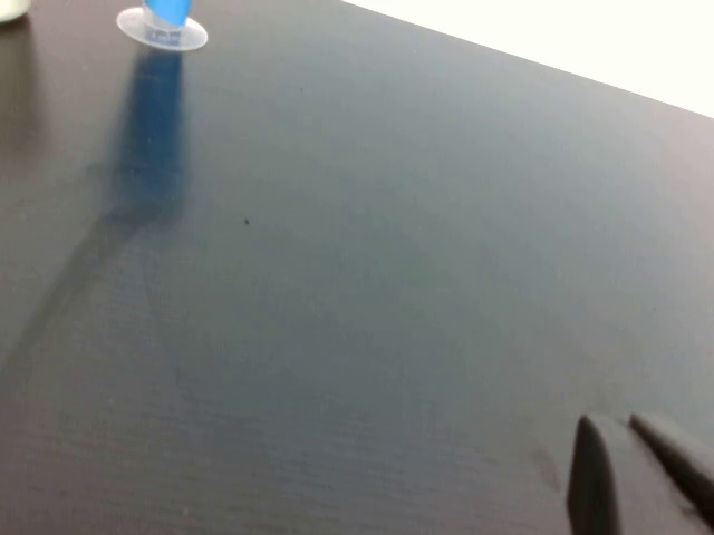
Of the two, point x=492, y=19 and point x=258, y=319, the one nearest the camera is point x=258, y=319.
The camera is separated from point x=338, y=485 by 22.9 centimetres.
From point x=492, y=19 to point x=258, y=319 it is 45.6 centimetres.
